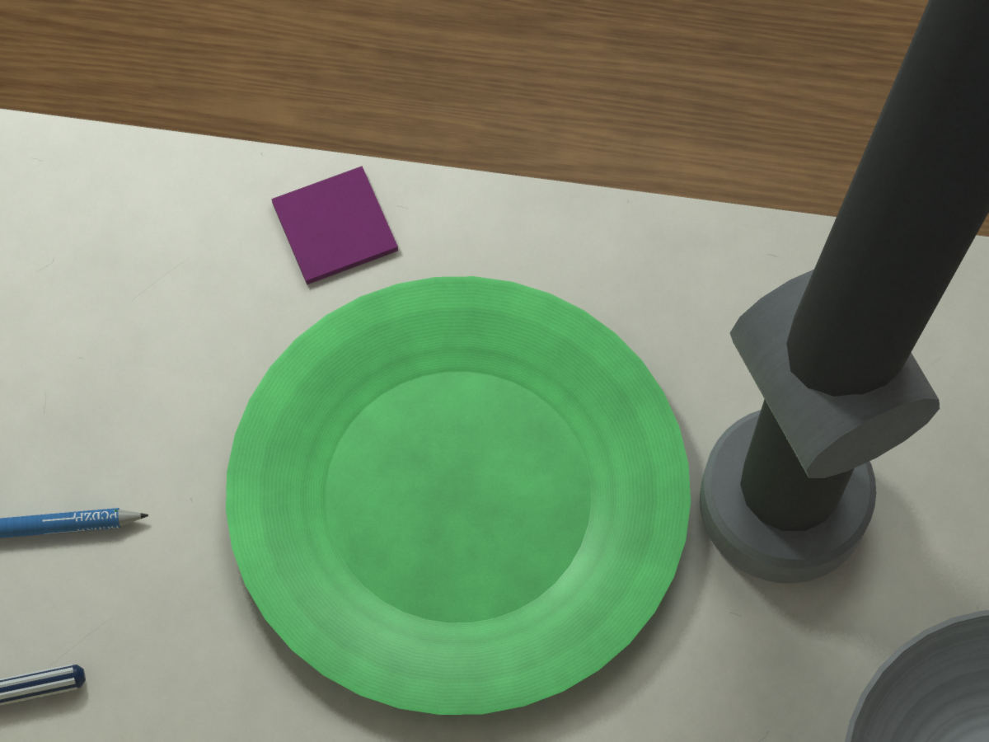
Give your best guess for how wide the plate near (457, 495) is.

0.26m

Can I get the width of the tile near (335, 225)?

0.06m

